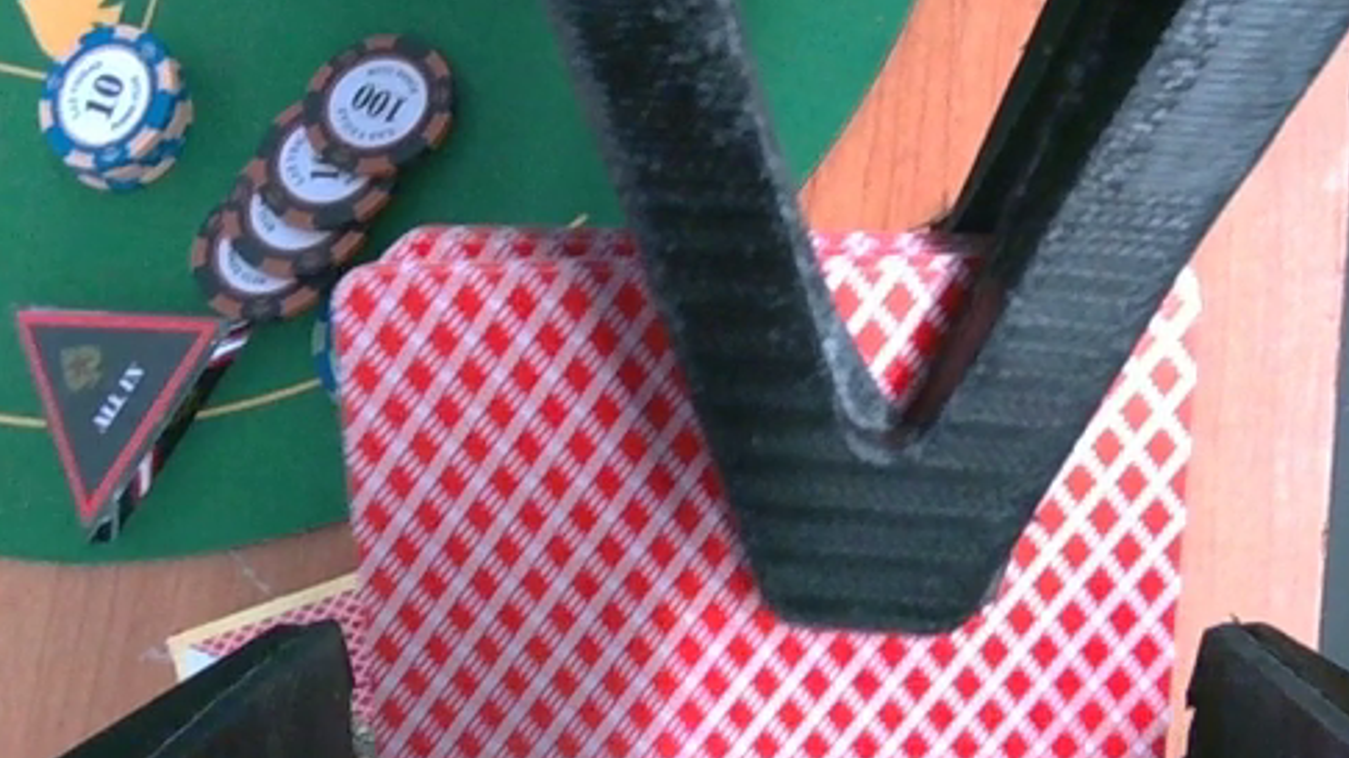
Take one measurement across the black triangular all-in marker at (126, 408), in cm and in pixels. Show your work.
Physical size ≈ 5.5 cm
Edge pixels: (121, 527), (131, 313)
Apparent size = sqrt((131 - 121)^2 + (527 - 313)^2) = 214 px
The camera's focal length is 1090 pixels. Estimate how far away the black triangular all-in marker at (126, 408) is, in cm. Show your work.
Distance = focal length * physical size / apparent size = 1090 * 5.5 / 214 = 28.0 cm
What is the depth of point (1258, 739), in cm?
8.2
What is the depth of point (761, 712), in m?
0.086
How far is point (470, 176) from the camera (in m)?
0.280
